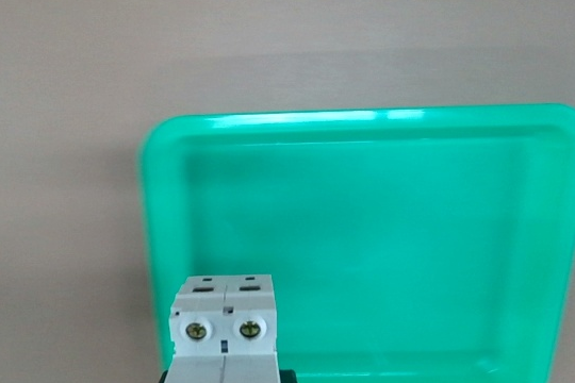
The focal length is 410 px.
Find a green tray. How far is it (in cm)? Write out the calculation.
Position in the image: (413, 232)
Opposite edges: (151, 269), (573, 257)
Span in pixels = √((573 − 151)² + (269 − 257)²) = 422 px
Real span ≈ 34.0 cm
Distance = focal length × real span ÷ span in pixels = 410 × 34.0 ÷ 422 = 33.0 cm
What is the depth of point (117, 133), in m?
0.33
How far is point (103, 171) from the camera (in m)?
0.34
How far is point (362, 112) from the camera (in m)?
0.29
